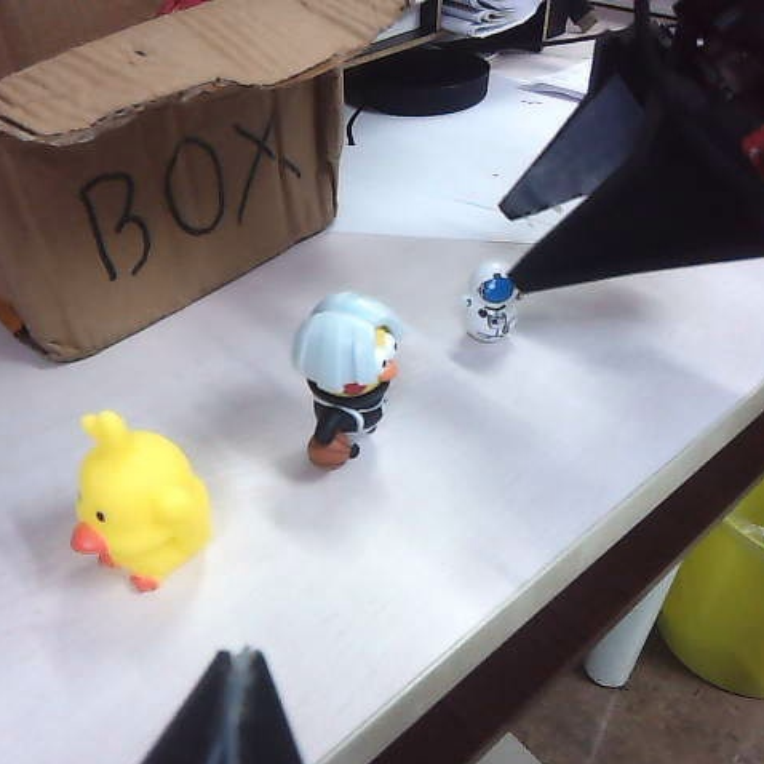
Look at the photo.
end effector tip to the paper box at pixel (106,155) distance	257 millimeters
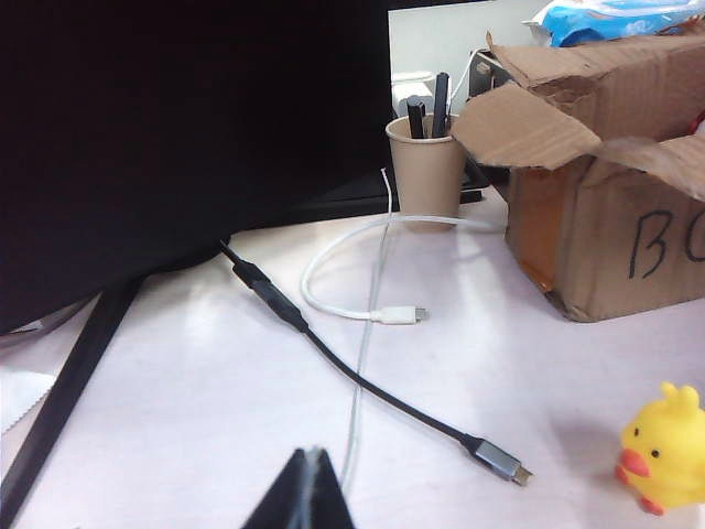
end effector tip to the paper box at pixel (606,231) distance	267 millimeters
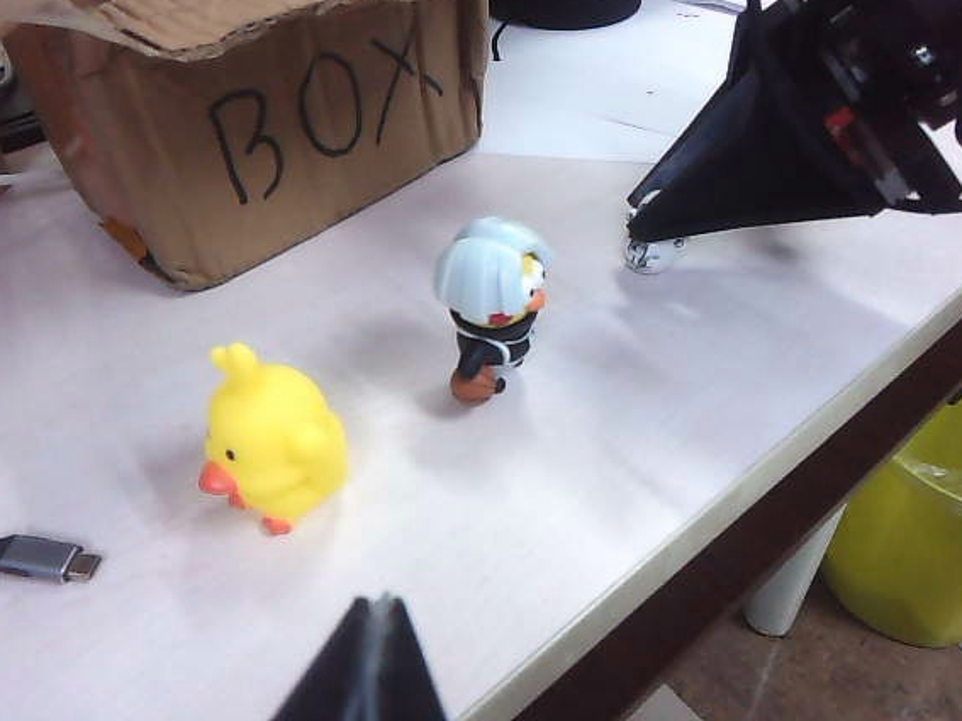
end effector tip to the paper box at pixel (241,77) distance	258 millimeters
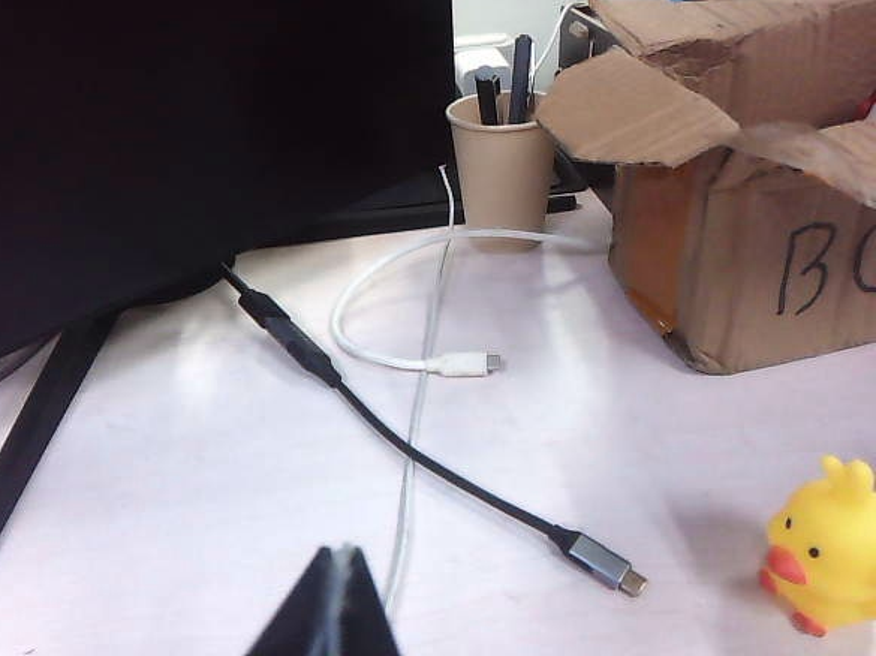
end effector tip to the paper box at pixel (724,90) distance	357 millimeters
